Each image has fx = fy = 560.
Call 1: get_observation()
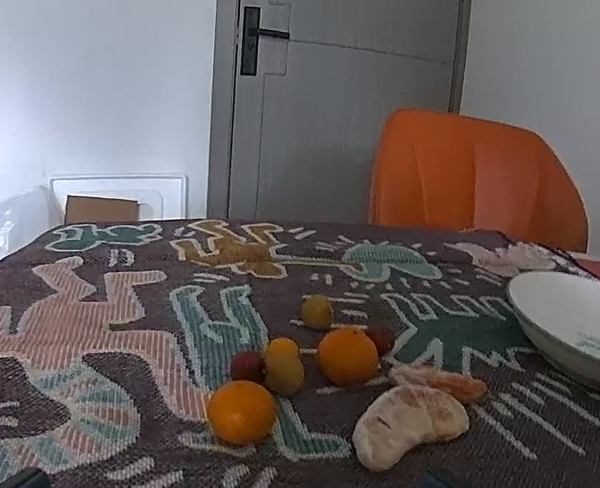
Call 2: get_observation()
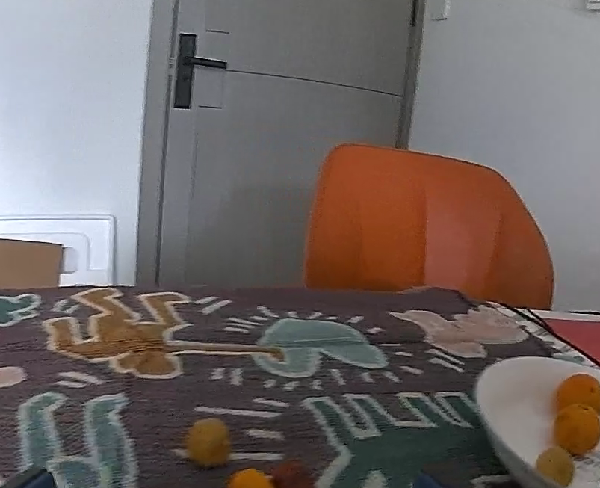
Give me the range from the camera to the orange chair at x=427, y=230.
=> approx. 37.2 in
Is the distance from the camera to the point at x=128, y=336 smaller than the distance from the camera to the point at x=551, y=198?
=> yep
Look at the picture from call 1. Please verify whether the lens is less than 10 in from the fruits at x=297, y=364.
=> nope
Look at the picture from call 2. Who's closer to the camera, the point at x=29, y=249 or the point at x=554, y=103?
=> the point at x=554, y=103
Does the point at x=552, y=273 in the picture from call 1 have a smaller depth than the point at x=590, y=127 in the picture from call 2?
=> yep
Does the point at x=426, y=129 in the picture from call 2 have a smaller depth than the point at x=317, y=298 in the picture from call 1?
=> nope
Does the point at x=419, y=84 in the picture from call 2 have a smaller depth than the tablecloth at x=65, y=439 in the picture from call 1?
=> nope
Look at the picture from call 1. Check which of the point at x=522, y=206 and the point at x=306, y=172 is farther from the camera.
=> the point at x=306, y=172
